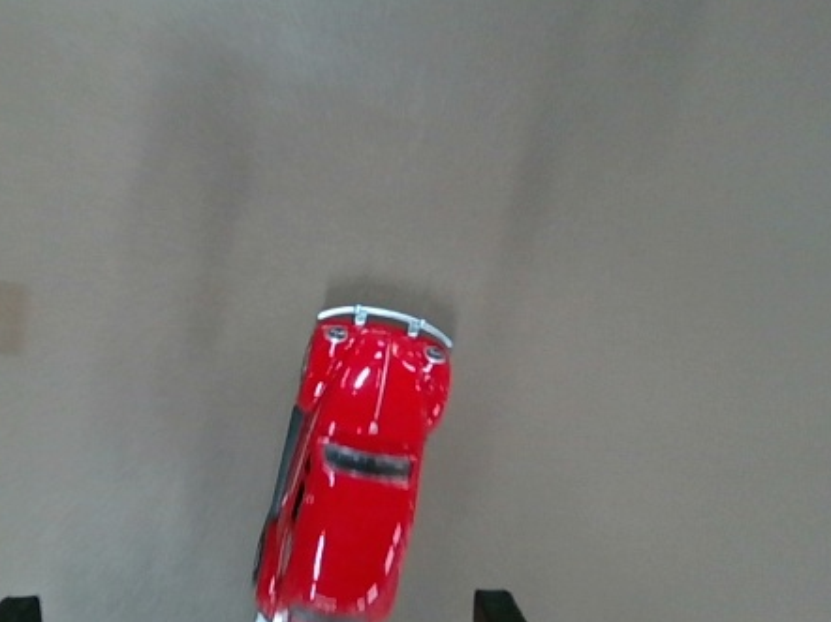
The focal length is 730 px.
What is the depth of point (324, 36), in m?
0.215
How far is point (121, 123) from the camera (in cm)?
21.7
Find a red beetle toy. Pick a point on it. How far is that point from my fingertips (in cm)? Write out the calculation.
Where the fingertips would meet: at (262, 608), depth ≈ 16.4 cm
Red beetle toy: at (350, 480), depth ≈ 20.7 cm
Forward = object depth - fingertip depth = 20.7 - 16.4 = 4.3 cm
Right of the fingertips ≈ 2.2 cm
Down from the fingertips ≈ -2.1 cm
Total distance = √(forward² + right² + down²) = √(4.3² + 2.2² + (-2.1)²) = 5.3 cm
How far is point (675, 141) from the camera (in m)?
0.226
